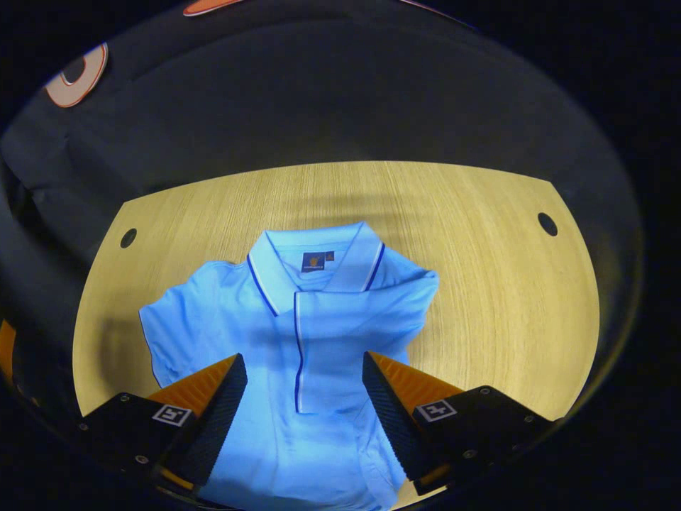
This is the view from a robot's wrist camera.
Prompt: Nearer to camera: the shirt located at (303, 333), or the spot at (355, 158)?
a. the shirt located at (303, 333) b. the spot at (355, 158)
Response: a.

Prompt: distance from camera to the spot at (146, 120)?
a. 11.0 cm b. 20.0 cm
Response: b.

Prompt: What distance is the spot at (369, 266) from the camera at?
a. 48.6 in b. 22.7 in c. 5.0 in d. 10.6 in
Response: d.

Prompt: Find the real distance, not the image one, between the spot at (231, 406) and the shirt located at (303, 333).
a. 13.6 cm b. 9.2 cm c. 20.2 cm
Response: a.

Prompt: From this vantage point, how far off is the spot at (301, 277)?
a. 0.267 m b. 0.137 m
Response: a.

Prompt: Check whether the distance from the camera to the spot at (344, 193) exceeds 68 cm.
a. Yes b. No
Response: b.

